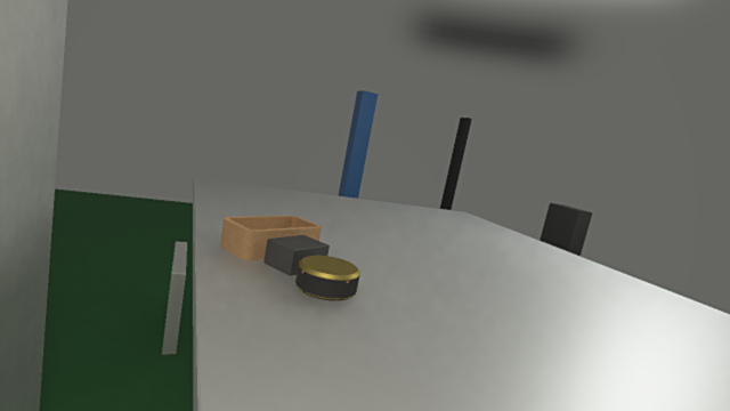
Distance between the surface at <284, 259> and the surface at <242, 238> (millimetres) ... 78 mm
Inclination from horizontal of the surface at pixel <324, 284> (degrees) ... 90 deg
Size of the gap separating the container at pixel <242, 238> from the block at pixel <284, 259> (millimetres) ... 9 mm
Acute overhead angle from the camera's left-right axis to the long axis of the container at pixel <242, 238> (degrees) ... 49 deg
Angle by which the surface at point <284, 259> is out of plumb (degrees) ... 0 deg
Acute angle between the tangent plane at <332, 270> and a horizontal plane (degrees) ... 1 deg
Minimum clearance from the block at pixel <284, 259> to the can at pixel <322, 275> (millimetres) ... 14 mm
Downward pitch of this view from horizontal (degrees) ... 9 deg
